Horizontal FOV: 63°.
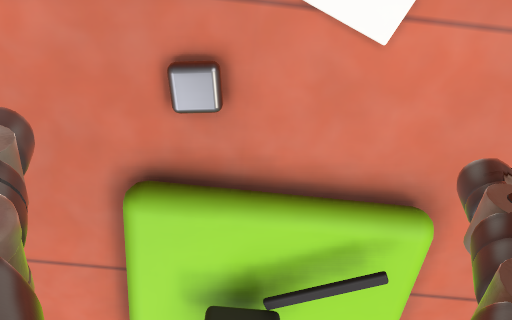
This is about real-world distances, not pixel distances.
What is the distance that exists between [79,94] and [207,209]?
0.562 ft

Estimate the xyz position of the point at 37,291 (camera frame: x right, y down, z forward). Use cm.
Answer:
(-29.0, 17.5, 55.9)

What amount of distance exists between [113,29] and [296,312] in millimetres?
368

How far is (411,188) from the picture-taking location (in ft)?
1.539

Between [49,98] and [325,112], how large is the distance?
0.908ft

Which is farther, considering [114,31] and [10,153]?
[114,31]

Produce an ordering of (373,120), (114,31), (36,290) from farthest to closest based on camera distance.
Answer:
1. (36,290)
2. (373,120)
3. (114,31)

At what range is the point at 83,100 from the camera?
16.59 inches

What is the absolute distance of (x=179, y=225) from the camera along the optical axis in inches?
17.16

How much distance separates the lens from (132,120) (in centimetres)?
43.2

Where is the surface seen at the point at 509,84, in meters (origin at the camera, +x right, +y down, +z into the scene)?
(0.245, -0.073, 0.407)

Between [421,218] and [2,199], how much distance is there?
42.2 centimetres

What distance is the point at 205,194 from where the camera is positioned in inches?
17.30

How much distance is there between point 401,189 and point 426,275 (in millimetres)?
142

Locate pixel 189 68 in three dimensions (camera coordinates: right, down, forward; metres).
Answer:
(-0.061, -0.084, 0.384)

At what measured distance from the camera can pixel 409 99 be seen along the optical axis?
0.416 m

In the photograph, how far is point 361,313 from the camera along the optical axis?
0.499 meters

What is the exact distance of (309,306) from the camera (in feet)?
1.622

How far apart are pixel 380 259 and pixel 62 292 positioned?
16.18 inches

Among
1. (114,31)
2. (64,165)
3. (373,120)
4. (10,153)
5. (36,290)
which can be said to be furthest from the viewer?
(36,290)

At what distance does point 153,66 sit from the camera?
0.403 metres

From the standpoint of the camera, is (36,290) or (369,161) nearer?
(369,161)
